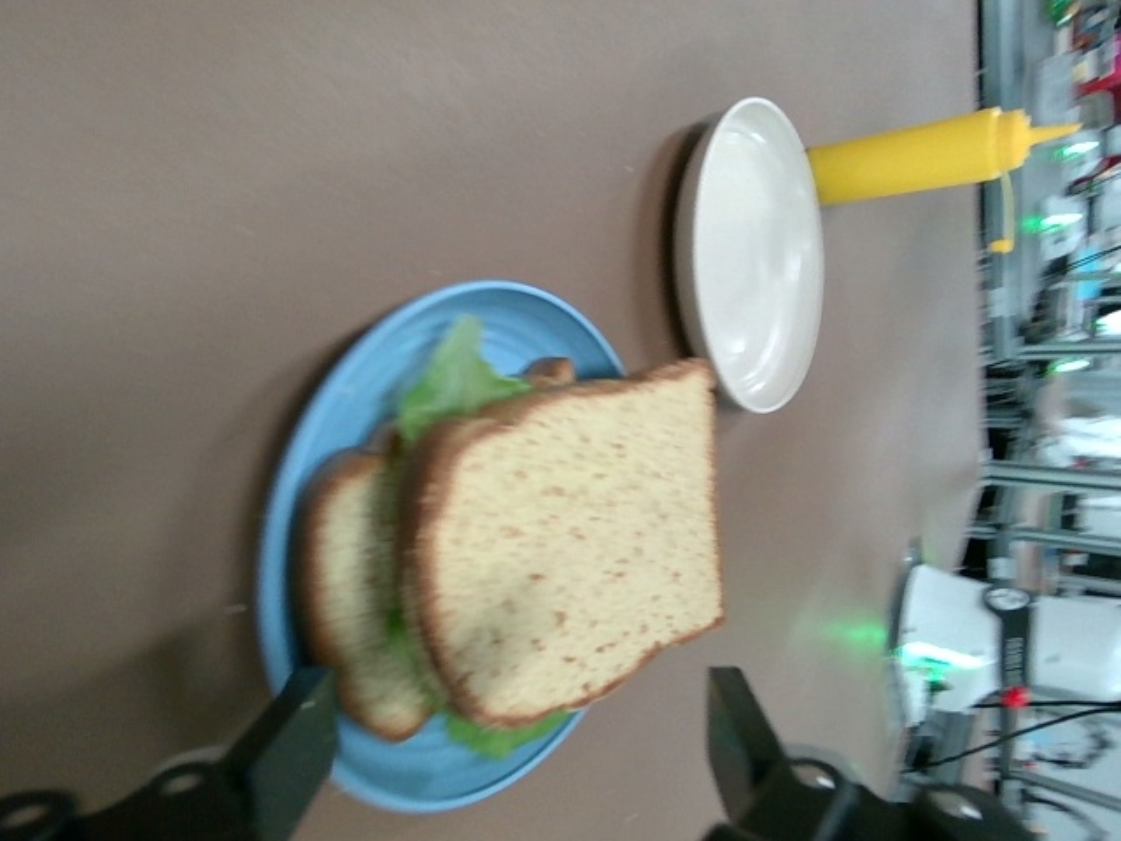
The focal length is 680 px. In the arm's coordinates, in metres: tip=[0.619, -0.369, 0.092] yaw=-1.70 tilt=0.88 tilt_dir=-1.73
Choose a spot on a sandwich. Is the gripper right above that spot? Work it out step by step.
Sandwich: pixel (500, 565)
Spot straight below the gripper: (335, 609)
Error right in the picture ≈ 0.037 m
Error up in the picture ≈ 0.012 m
Picture right, in the arm's axes = (cos(yaw), sin(yaw)) = (cos(-1.70), sin(-1.70)) = (-0.129, -0.992)
Picture up, in the arm's axes = (-sin(yaw), cos(yaw)) = (0.992, -0.129)
Move = error right · picture right + error up · picture up = 0.037 · (-0.129, -0.992) + 0.012 · (0.992, -0.129) = (0.007, -0.038) m
Target = tip + move = (0.619, -0.369) + (0.007, -0.038) = (0.626, -0.407) m
Distance to move = √(0.007² + (-0.038)²) = 0.039 m
Lined up (within 0.02 m)? 0.039 ≥ 0.02, so no
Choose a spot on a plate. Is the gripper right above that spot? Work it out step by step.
Plate: pixel (417, 775)
Spot straight below the gripper: (335, 609)
Error right in the picture ≈ 0.032 m
Error up in the picture ≈ -0.076 m
Picture right, in the arm's axes = (cos(yaw), sin(yaw)) = (cos(-1.70), sin(-1.70)) = (-0.129, -0.992)
Picture up, in the arm's axes = (-sin(yaw), cos(yaw)) = (0.992, -0.129)
Move = error right · picture right + error up · picture up = 0.032 · (-0.129, -0.992) + (-0.076) · (0.992, -0.129) = (-0.080, -0.022) m
Target = tip + move = (0.619, -0.369) + (-0.080, -0.022) = (0.539, -0.391) m
Distance to move = √((-0.080)² + (-0.022)²) = 0.083 m
Lined up (within 0.02 m)? 0.083 ≥ 0.02, so no
